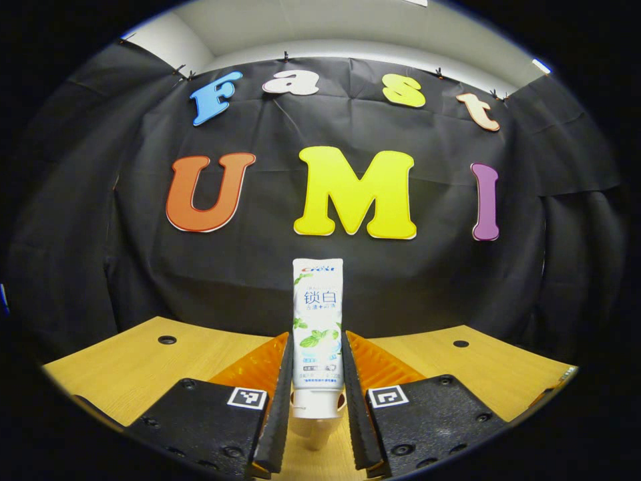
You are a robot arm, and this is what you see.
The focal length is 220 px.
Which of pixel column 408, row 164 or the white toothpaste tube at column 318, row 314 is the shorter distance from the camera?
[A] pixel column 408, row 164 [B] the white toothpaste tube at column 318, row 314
B
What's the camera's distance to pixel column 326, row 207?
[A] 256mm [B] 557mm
B
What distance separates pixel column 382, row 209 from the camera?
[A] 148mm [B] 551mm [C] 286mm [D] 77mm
B
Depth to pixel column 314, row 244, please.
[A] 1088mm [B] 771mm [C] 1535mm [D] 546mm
D
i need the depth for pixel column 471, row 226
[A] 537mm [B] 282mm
A
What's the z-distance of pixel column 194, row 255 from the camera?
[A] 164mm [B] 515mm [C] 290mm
B
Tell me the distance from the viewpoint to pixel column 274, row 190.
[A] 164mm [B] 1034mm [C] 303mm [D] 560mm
D
